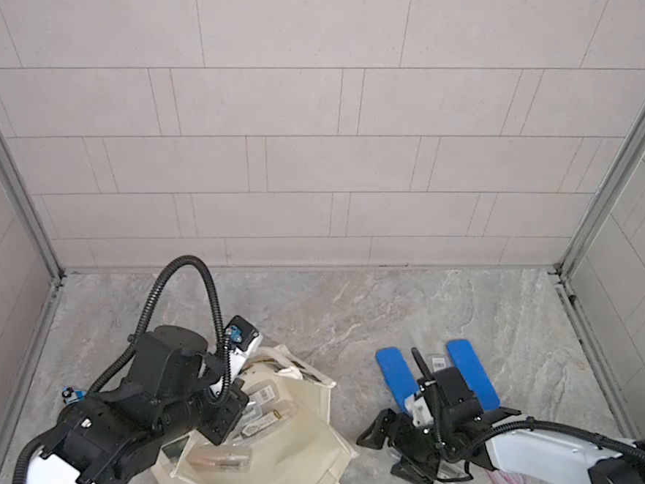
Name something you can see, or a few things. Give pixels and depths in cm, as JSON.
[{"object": "pink plastic case", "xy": [504, 482], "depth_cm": 88.1}, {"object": "clear case with pink compass", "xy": [204, 459], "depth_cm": 88.2}]
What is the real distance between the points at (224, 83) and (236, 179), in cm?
19.7
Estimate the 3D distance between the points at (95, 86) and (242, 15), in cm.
28.4
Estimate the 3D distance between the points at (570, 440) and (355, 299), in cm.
64.2
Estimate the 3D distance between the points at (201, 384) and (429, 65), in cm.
67.0
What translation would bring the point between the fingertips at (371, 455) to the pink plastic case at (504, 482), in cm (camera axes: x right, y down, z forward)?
21.5, 3.8, -2.0
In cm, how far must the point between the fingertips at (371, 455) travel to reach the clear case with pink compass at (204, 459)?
27.7
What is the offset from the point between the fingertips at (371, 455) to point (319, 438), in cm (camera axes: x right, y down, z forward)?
-9.0, -4.3, -6.2
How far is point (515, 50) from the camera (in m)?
0.885
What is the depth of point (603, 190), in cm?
107.4
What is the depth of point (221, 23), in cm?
85.1
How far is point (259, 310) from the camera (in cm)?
114.2
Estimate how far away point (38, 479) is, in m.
0.451
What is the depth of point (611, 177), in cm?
104.8
